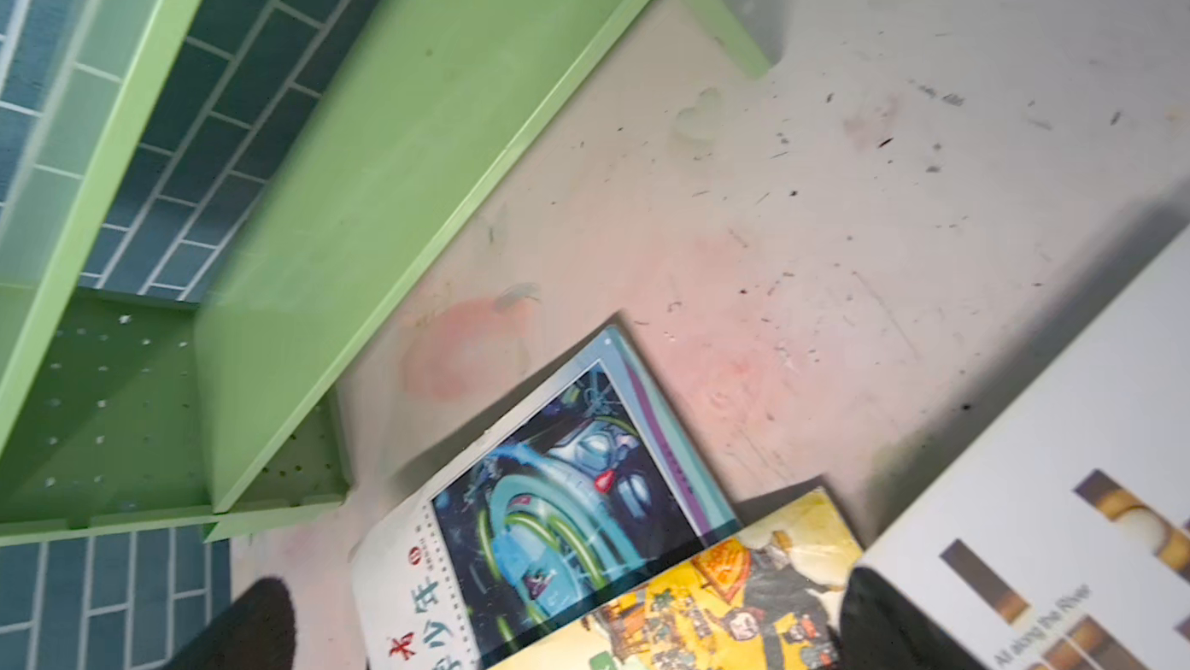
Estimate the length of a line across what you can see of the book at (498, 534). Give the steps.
True span: about 13.0 cm
Opposite edges: (440, 471), (575, 618)
Span in the image = sqrt((575 - 440)^2 + (618 - 471)^2) = 200 px
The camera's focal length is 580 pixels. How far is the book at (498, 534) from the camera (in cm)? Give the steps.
Depth = focal length * true span / span in the image = 580 * 13.0 / 200 = 37.7 cm
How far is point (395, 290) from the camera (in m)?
0.348
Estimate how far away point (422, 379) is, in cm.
51.7
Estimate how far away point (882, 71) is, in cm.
30.7
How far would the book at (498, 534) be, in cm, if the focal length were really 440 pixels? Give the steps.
Depth = focal length * true span / span in the image = 440 * 13.0 / 200 = 28.6 cm
